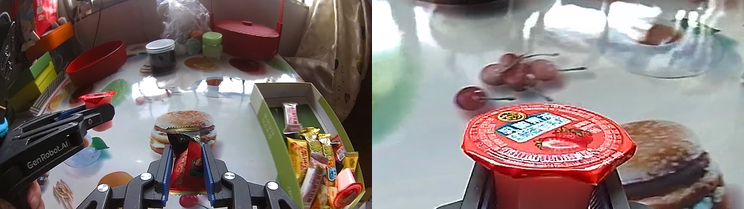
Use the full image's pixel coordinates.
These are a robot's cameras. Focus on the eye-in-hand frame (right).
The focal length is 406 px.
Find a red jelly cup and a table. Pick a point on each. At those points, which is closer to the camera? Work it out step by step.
Red jelly cup: at (546, 174), depth ≈ 9.7 cm
Table: at (384, 35), depth ≈ 25.6 cm
Comparison: 9.7 < 25.6
Closer to the camera: red jelly cup
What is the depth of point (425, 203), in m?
0.182
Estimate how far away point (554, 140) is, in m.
0.109
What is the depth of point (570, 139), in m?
0.110
